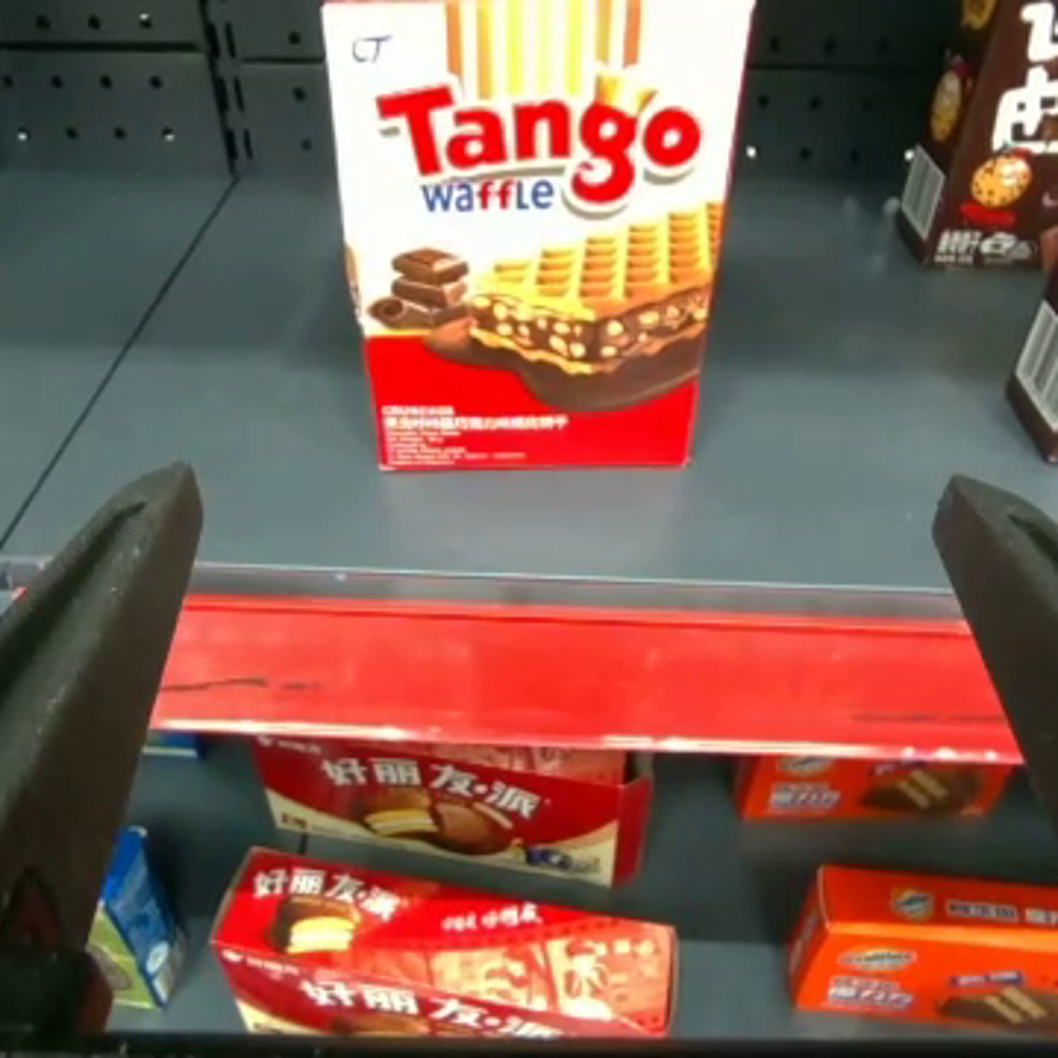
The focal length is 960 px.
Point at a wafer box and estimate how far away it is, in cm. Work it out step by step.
Location: (536, 239)
Opposite edges: (345, 235), (721, 235)
Span in the image = 721 − 345 = 376 px
Actual span ≈ 9.5 cm
Distance = focal length × actual span / span in the image = 960 × 9.5 / 376 = 24.3 cm
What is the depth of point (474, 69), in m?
0.217
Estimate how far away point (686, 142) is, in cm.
22.4
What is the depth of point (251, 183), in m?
0.451
